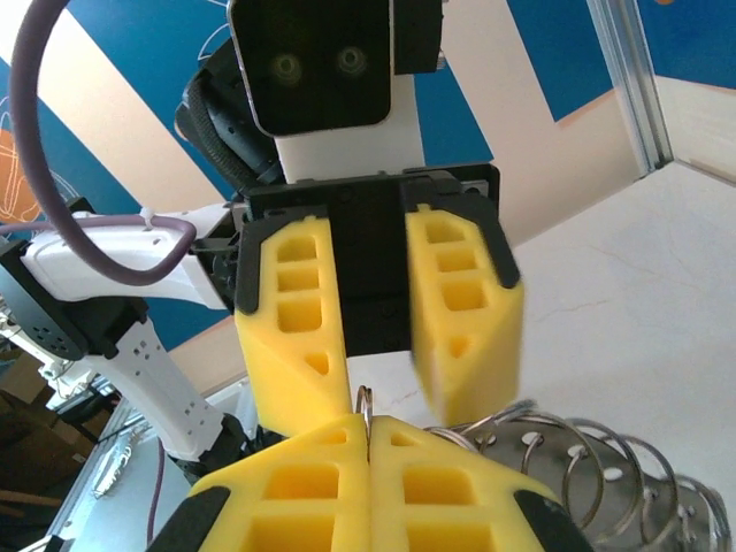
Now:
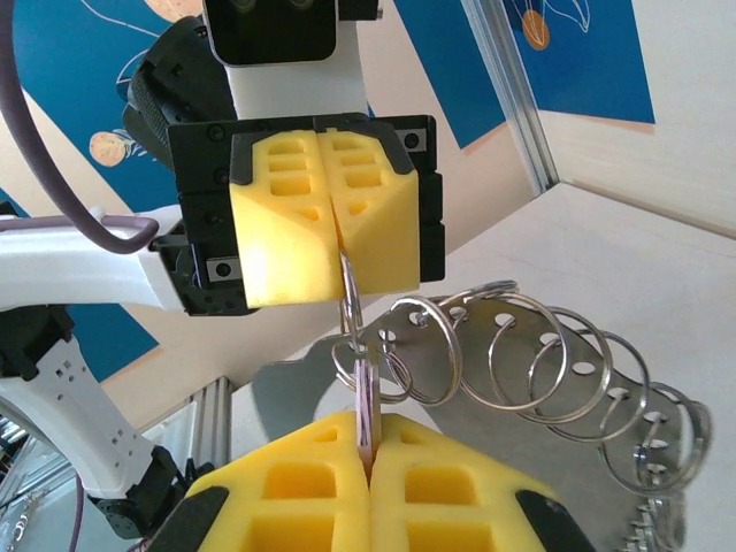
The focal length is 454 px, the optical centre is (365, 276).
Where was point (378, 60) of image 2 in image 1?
[466, 23]
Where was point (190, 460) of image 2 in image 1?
[259, 426]
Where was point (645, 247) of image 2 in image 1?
out of view
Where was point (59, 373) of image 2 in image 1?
[136, 351]
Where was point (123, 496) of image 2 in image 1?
[196, 459]
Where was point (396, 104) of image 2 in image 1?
[483, 72]
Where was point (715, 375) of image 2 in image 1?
out of view
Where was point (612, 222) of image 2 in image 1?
[734, 218]
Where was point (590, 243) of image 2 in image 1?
[701, 242]
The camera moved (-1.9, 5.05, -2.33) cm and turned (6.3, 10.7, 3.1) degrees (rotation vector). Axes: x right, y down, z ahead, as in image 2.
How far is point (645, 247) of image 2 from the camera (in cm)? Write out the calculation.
Match in image 1: out of view, so can't triangulate
Estimated depth ~ 58.5 cm
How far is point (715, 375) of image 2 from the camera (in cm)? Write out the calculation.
Match in image 1: out of view, so can't triangulate
Estimated depth ~ 41.7 cm
